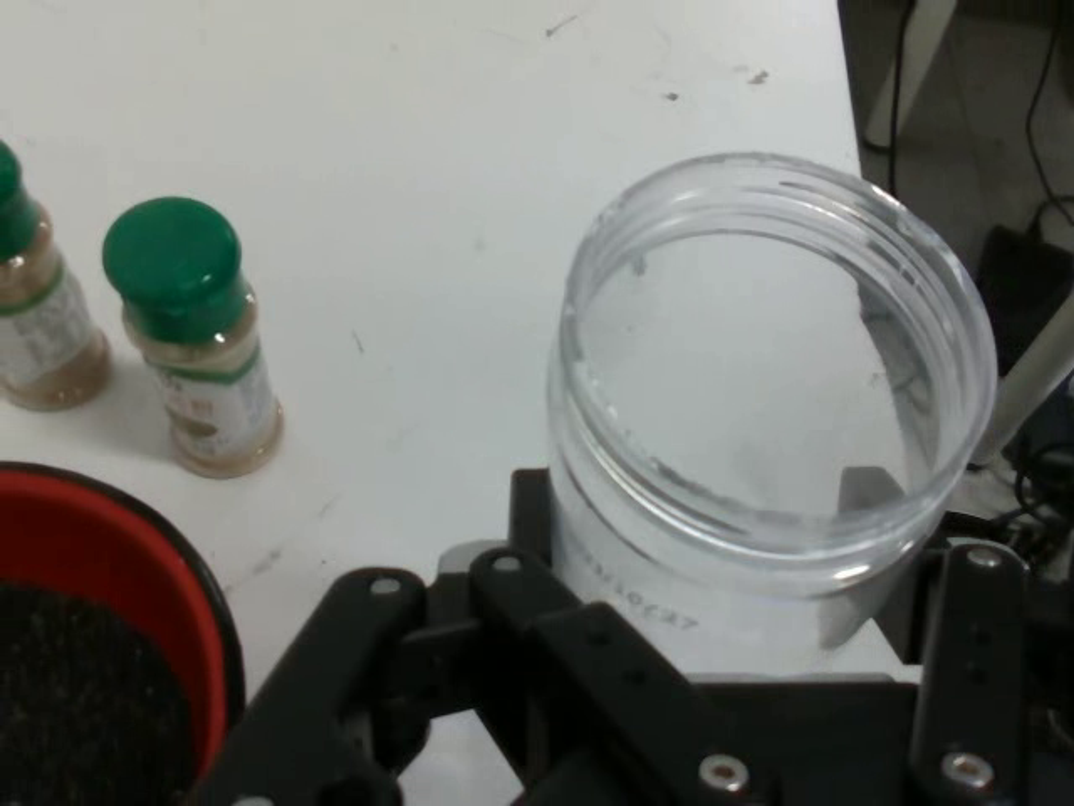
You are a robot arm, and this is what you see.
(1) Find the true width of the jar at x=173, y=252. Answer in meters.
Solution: Somewhere near 0.034 m.
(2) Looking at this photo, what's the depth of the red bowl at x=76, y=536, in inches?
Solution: 11.5 in, roughly.
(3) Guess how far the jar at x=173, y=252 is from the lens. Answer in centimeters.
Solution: 28.0 cm from the camera.
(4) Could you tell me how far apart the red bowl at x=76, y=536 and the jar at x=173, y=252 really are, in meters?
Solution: Approximately 0.087 m.
